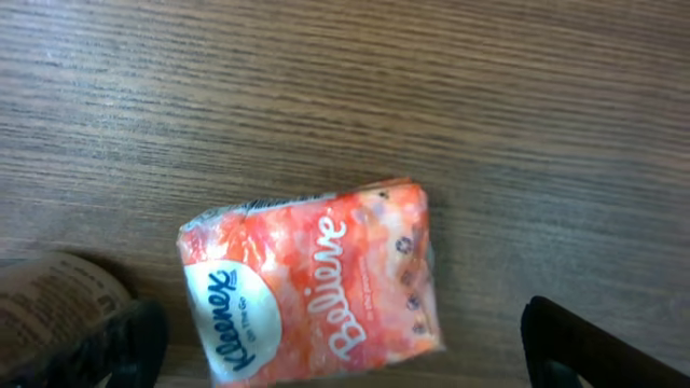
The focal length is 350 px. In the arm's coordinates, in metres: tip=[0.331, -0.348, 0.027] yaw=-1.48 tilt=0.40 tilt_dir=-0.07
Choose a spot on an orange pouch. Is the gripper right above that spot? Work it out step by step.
Orange pouch: at (309, 285)
Going straight down, the gripper lands at: (341, 312)
Offset right in the picture ≈ -0.008 m
Offset up in the picture ≈ 0.008 m
Picture right, in the arm's axes = (cos(yaw), sin(yaw)) = (cos(-1.48), sin(-1.48)) = (0.091, -0.996)
Picture up, in the arm's axes = (-sin(yaw), cos(yaw)) = (0.996, 0.091)
Move = offset right · picture right + offset up · picture up = -0.008 · (0.091, -0.996) + 0.008 · (0.996, 0.091) = (0.007, 0.009) m
Goal = tip + move = (0.331, -0.348) + (0.007, 0.009) = (0.338, -0.339) m
Distance to move = √(0.007² + 0.009²) = 0.011 m
Lined up (within 0.02 m)? 0.011 < 0.02, so yes
